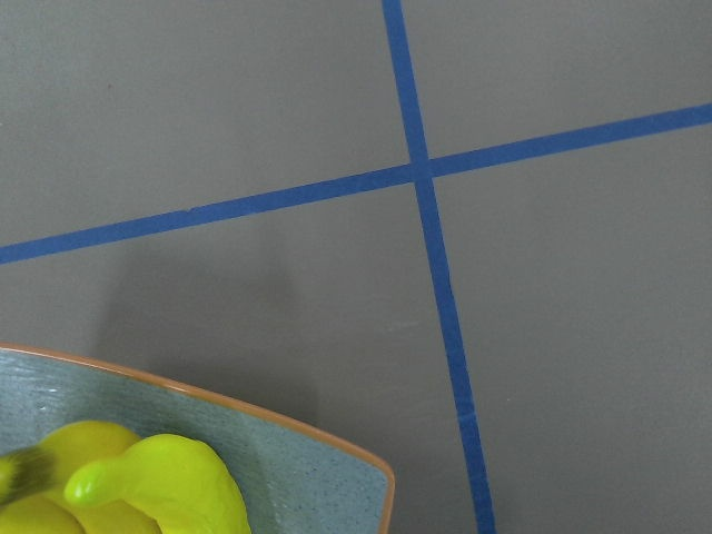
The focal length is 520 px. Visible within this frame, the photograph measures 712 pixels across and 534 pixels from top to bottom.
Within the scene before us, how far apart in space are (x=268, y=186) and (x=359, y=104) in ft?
0.224

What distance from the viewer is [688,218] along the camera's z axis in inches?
10.70

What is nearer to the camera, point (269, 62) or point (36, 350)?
point (36, 350)

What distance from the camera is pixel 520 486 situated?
286 mm

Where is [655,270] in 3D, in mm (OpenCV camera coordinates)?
(160, 1, 275)

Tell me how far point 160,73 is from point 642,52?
26.3cm

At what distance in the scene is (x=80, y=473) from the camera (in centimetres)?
19.5

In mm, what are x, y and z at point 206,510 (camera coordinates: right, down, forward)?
(-67, 107, 229)

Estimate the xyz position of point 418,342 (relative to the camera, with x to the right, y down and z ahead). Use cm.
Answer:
(3.5, 4.1, 28.8)

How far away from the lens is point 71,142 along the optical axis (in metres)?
0.301

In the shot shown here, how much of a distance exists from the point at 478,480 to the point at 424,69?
0.228 meters

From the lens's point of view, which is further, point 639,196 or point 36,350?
point 639,196

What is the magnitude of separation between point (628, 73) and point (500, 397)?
0.186 m

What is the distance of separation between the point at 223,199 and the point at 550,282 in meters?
0.187

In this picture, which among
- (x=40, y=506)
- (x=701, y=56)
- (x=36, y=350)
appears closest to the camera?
(x=40, y=506)

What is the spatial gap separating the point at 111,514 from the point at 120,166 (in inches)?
7.29

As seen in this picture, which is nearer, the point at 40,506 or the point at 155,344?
the point at 40,506

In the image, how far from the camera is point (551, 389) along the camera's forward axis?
0.282 m

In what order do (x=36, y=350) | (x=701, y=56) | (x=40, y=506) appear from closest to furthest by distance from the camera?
(x=40, y=506), (x=36, y=350), (x=701, y=56)

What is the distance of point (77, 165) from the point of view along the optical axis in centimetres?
30.1

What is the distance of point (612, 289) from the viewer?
0.277 meters

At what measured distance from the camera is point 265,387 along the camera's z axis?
0.297 m

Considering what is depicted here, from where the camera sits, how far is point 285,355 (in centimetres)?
29.5
